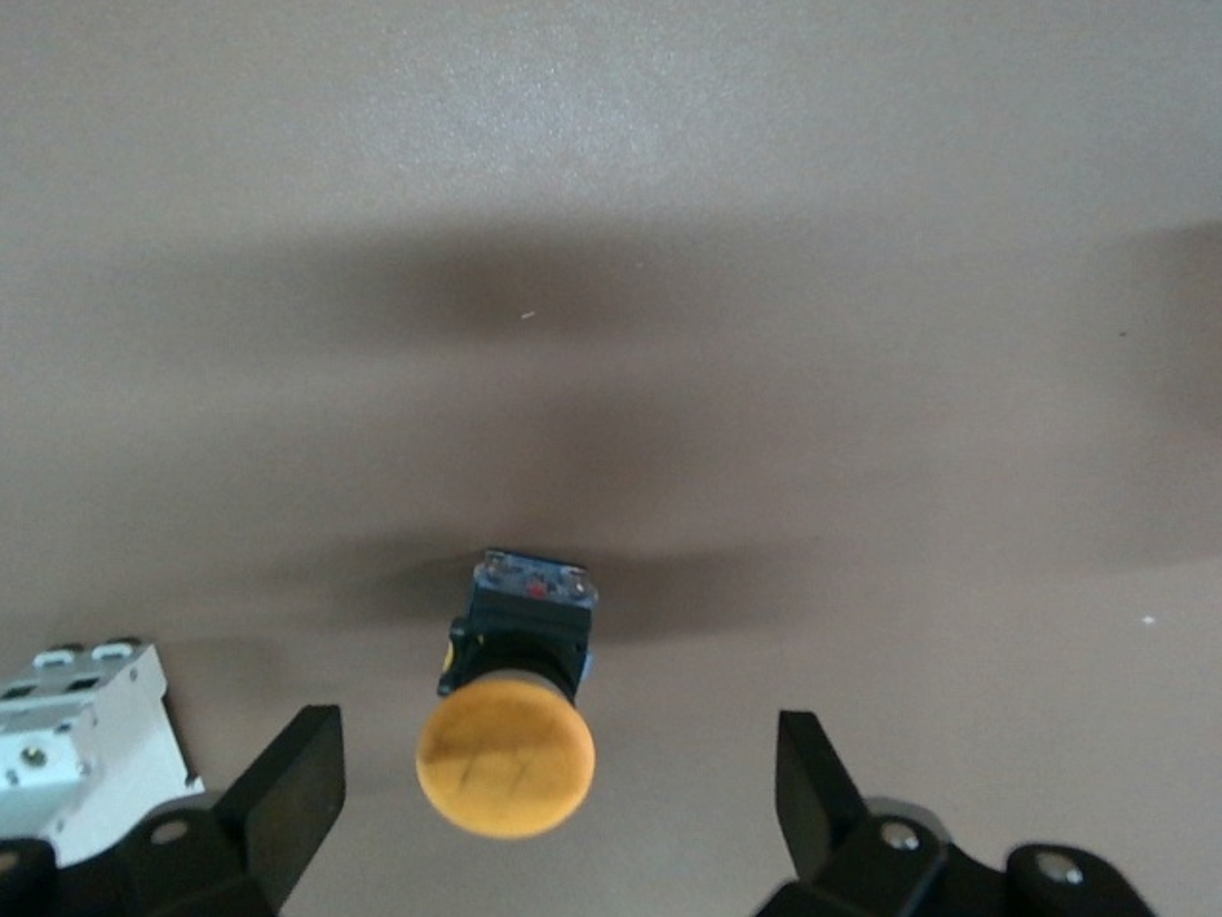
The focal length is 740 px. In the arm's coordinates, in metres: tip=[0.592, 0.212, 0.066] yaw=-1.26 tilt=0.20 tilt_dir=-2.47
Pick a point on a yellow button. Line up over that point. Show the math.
Yellow button: at (506, 757)
Going straight down, the gripper lands at: (567, 730)
Error right in the picture: about -0.013 m
Error up in the picture: about 0.000 m
Picture right, in the arm's axes = (cos(yaw), sin(yaw)) = (cos(-1.26), sin(-1.26)) = (0.306, -0.952)
Picture up, in the arm's axes = (-sin(yaw), cos(yaw)) = (0.952, 0.306)
Move = error right * picture right + error up * picture up = -0.013 * (0.306, -0.952) + 0.000 * (0.952, 0.306) = (-0.004, 0.012) m
New position = tip + move = (0.592, 0.212) + (-0.004, 0.012) = (0.588, 0.224) m
Distance to move = sqrt((-0.004)^2 + 0.012^2) = 0.013 m
Lined up already (within 0.02 m)? 0.013 < 0.02, so yes
